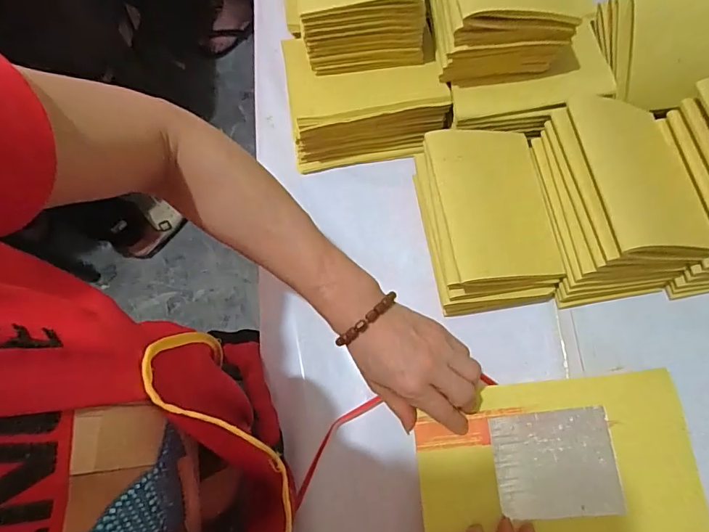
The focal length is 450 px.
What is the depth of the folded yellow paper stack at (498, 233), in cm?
45.4
